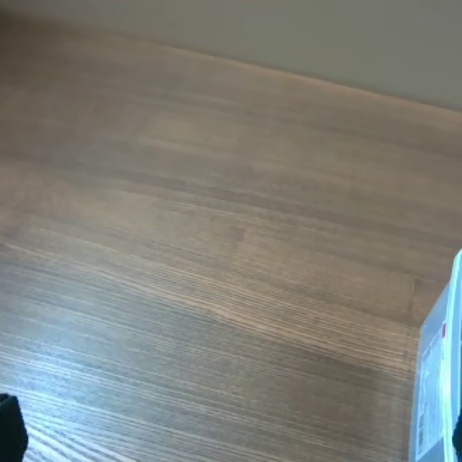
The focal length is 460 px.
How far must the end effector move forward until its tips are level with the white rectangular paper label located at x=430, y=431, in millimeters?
I'd say 130mm.
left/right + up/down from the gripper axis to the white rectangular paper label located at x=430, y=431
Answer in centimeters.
You'd move 11.3cm to the right and 14.5cm down.
